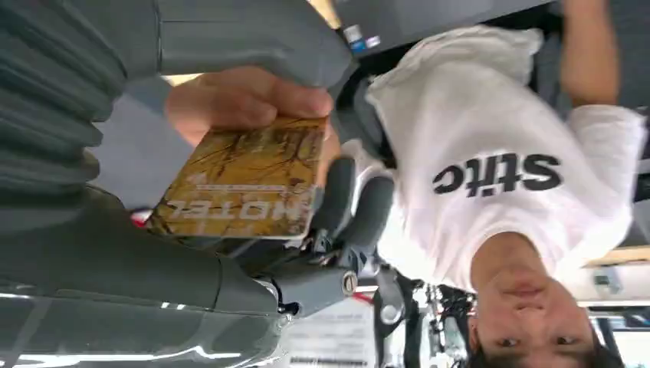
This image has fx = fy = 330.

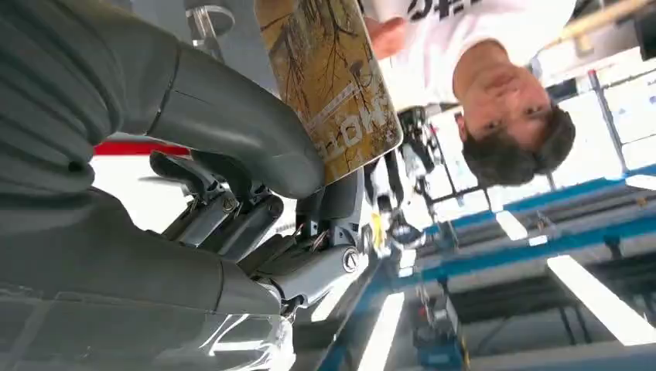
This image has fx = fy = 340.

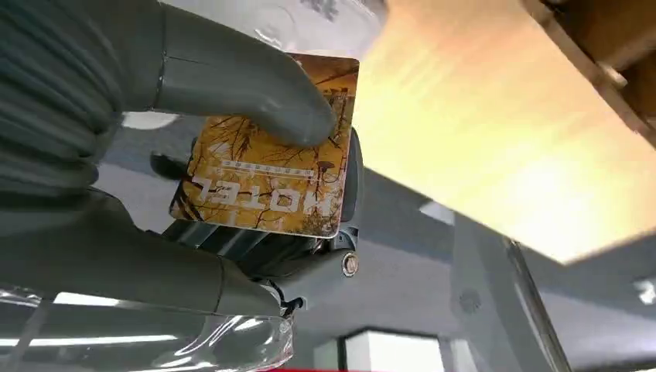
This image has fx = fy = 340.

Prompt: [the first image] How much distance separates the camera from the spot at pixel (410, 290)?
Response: Roughly 1.83 m.

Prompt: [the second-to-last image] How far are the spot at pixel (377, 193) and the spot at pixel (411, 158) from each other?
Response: I'd say 2.86 m.

